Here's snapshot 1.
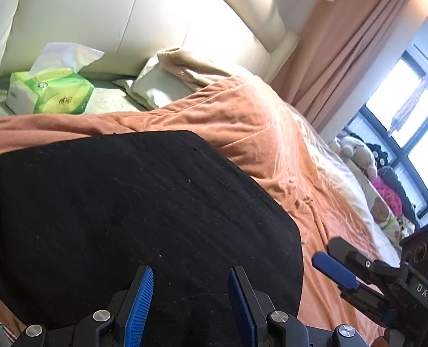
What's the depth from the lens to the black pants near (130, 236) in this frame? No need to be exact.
It's roughly 0.13m from the lens.

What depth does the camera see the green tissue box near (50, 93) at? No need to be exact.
The green tissue box near (50, 93) sits about 0.26m away.

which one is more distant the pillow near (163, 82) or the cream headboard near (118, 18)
Looks like the pillow.

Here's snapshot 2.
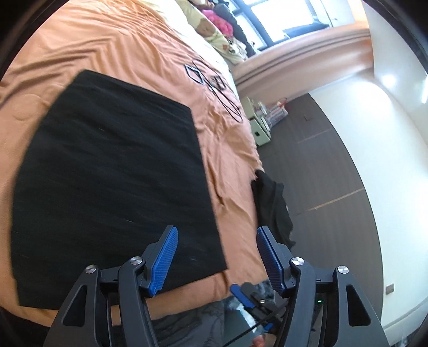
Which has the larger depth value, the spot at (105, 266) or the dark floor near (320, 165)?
The dark floor near (320, 165) is the farther one.

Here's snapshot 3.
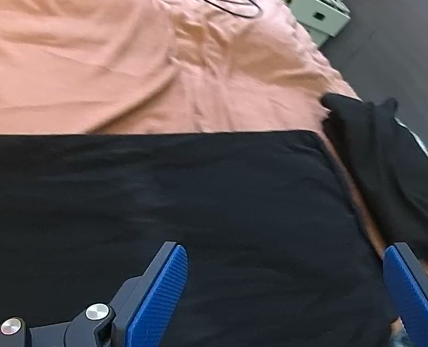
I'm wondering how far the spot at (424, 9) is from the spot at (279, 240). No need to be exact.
They're about 1.43m apart.

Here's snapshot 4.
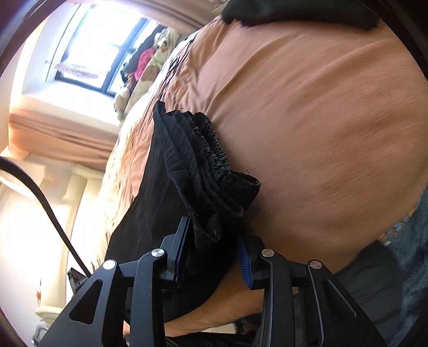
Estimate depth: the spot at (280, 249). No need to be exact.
About 0.11m.

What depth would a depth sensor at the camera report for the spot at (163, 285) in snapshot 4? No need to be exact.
The camera is 0.07m from the spot at (163, 285) in snapshot 4.

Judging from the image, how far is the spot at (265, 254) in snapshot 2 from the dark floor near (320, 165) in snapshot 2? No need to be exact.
About 1.52m, straight-line.

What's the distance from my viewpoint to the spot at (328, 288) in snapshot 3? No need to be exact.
Estimated at 0.28m.

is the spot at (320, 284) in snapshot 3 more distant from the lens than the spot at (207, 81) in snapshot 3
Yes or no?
no

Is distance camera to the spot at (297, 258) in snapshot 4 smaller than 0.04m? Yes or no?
no

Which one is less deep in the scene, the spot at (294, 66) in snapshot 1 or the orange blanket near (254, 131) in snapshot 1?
The orange blanket near (254, 131) in snapshot 1, it seems.

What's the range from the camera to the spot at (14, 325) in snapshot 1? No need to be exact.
The camera is 0.09m from the spot at (14, 325) in snapshot 1.

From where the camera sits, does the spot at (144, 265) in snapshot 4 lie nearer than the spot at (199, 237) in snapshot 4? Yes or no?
yes

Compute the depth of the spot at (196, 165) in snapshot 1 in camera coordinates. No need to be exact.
About 0.26m from the camera.

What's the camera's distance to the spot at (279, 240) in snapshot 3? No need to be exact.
Depth: 0.30m.

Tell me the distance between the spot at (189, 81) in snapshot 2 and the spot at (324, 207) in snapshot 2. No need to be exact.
About 1.35m, straight-line.

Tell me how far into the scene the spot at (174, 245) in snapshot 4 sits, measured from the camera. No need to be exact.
Roughly 0.08m.

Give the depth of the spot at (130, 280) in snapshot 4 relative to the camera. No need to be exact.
Approximately 0.06m.

